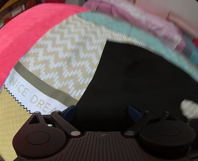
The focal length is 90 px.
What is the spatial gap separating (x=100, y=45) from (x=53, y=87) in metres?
0.176

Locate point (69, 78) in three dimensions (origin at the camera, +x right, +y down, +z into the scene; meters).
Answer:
(-0.072, -0.012, 0.191)

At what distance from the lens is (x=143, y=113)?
103mm

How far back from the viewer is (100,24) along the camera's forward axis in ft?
0.975

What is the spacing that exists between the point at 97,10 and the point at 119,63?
770 mm

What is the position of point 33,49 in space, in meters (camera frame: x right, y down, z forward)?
(-0.182, -0.091, 0.180)

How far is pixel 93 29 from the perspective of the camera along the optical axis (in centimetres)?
27.6

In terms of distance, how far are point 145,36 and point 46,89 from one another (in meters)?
0.377

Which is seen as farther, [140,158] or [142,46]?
[142,46]

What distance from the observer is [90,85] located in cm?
19.2

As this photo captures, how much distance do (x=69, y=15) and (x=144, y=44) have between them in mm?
303

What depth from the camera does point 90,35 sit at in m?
0.263

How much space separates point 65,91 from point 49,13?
313mm

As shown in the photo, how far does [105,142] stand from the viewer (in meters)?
0.054

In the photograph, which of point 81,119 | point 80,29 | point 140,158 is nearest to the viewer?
point 140,158

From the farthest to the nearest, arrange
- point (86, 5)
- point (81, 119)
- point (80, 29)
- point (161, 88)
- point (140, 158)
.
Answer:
point (86, 5)
point (80, 29)
point (161, 88)
point (81, 119)
point (140, 158)

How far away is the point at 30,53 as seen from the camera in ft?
0.573

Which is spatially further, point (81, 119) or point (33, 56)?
point (33, 56)

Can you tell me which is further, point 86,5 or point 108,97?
point 86,5

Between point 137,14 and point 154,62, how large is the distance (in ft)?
2.186

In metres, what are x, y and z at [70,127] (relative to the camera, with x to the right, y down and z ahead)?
(-0.028, 0.038, 0.070)

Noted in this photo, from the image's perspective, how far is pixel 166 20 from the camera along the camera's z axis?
0.701m

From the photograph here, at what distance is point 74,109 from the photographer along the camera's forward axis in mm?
135
